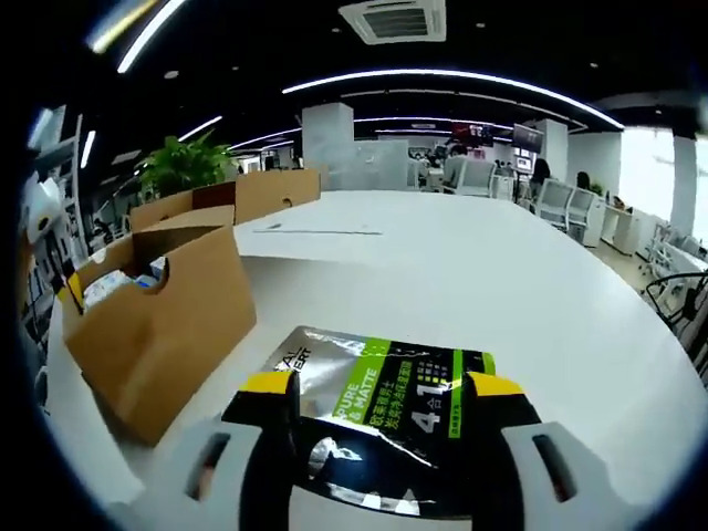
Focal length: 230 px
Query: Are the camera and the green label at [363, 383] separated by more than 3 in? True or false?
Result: true
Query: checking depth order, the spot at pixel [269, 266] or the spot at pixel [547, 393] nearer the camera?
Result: the spot at pixel [547, 393]
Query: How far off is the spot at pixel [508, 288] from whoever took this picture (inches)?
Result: 9.2 in
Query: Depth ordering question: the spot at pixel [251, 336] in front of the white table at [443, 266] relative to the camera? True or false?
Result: true
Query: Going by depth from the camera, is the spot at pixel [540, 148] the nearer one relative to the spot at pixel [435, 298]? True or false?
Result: false
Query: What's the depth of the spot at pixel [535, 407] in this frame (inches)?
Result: 4.0 in
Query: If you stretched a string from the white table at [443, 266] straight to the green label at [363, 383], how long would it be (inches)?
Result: 7.7 in
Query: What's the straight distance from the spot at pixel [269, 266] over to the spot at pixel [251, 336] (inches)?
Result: 5.7 in
